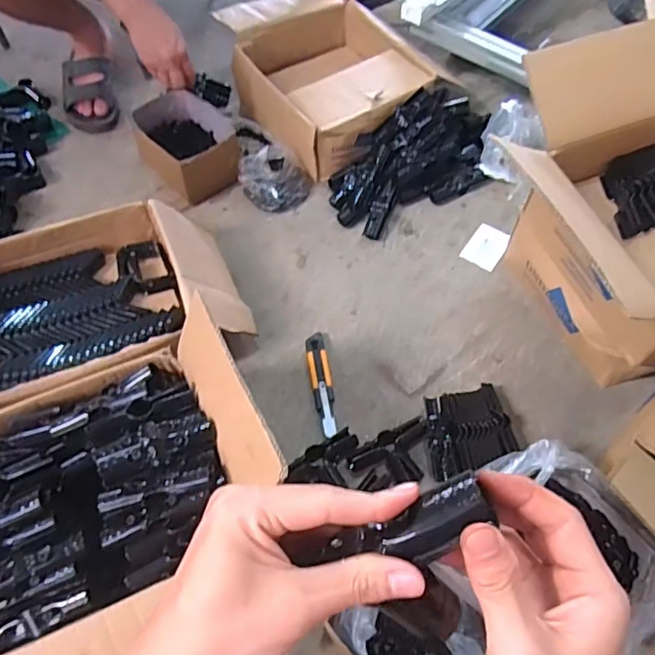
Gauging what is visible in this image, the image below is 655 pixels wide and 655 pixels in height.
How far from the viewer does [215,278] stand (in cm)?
92.3

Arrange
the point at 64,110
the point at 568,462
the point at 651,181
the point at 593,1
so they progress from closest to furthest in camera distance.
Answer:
the point at 568,462 → the point at 651,181 → the point at 64,110 → the point at 593,1

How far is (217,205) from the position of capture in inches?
44.64

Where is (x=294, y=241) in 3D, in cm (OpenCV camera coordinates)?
(-6.0, -15.9, 108.1)

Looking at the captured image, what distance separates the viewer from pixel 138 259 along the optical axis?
980 mm

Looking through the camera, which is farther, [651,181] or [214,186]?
[214,186]

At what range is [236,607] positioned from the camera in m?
0.246

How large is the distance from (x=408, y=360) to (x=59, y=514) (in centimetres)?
54.5

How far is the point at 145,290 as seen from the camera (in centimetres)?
95.3

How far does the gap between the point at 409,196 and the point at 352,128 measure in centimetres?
16.5

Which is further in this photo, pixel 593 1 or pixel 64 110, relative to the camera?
pixel 593 1

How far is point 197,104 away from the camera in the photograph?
3.938 ft

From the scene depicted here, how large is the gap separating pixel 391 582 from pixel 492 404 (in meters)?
0.634

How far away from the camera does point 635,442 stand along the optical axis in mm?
700

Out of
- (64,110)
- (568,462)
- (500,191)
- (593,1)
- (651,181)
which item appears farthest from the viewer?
(593,1)

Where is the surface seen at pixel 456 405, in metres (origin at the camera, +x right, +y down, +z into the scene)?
(0.198, 0.119, 0.849)

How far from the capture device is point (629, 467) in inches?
24.39

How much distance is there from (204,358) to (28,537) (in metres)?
0.270

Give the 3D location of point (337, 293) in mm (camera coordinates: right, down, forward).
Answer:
(19, -59, 1009)

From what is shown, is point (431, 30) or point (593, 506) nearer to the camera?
point (593, 506)

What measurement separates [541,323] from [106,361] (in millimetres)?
694

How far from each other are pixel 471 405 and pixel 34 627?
62.3 cm

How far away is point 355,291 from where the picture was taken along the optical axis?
1.011 meters
